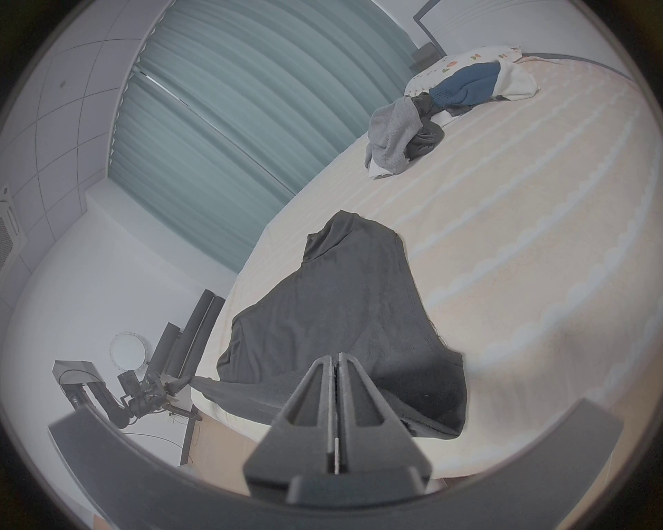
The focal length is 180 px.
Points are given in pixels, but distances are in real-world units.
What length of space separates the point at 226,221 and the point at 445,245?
2277 mm

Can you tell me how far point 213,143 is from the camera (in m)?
1.284

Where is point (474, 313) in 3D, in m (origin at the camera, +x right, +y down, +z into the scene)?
(0.128, 0.042, 0.131)

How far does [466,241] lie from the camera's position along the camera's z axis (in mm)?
173

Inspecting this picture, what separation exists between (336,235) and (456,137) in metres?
0.348

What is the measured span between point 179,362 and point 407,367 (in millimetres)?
2387

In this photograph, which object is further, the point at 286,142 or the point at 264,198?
the point at 264,198

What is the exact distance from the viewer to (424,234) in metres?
0.226

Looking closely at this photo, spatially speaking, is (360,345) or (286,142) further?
(286,142)

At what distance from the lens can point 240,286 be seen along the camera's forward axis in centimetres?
91.6

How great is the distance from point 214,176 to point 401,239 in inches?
80.08

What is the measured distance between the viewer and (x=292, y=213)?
1015mm

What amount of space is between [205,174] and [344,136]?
1.432 metres

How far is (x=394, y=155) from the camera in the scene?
336 mm

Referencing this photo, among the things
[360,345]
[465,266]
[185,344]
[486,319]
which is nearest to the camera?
[486,319]

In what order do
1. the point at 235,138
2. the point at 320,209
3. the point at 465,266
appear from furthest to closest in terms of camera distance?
1. the point at 235,138
2. the point at 320,209
3. the point at 465,266

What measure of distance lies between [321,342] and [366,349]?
0.264 feet

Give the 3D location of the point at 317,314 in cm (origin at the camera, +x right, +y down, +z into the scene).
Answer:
(-2.3, 8.0, 28.9)

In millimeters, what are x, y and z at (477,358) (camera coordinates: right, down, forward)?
(117, 75, 109)

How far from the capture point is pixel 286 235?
0.778m

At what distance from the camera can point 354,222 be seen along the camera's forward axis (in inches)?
14.14

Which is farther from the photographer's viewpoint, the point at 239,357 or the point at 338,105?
the point at 338,105

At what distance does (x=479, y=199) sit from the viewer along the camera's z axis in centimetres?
18.3
